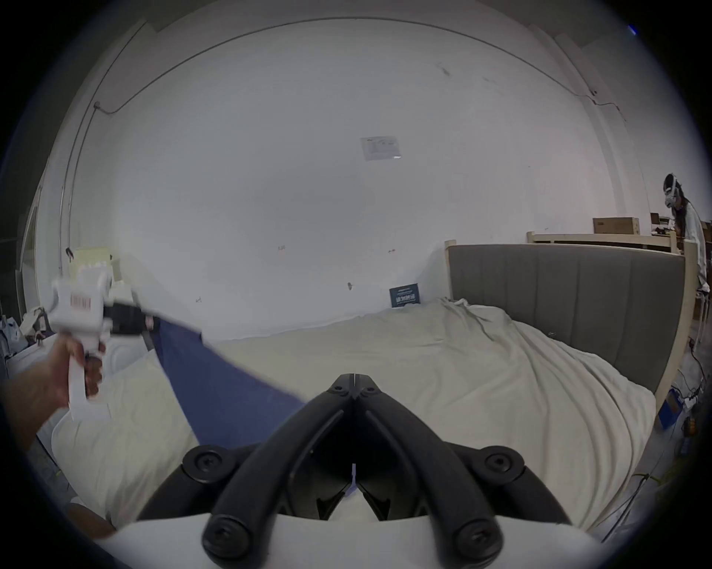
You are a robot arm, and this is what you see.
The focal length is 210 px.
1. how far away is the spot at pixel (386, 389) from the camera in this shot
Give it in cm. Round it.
49 cm
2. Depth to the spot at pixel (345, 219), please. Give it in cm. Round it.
112 cm
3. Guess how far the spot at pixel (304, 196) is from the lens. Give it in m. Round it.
1.08 m
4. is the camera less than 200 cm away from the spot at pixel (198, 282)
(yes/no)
yes
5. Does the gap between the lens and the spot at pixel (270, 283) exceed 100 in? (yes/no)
no
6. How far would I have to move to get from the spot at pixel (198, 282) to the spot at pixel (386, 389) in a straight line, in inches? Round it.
49 in
